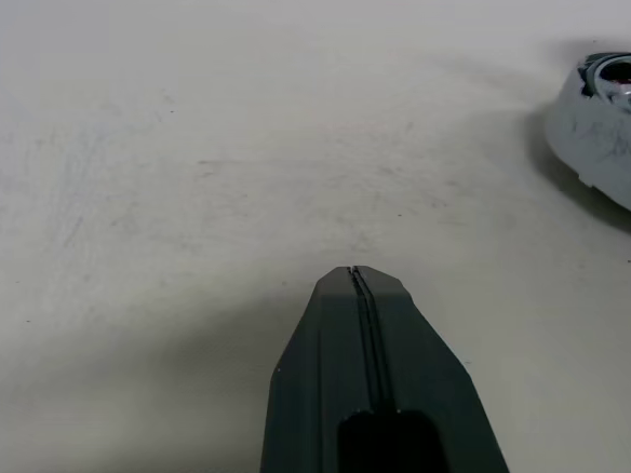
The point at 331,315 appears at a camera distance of 7.2 cm.
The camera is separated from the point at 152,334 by 10.7 cm.
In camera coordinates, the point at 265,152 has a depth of 16.5 cm.
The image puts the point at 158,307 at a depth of 11.3 cm.
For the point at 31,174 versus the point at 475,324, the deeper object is the point at 31,174.
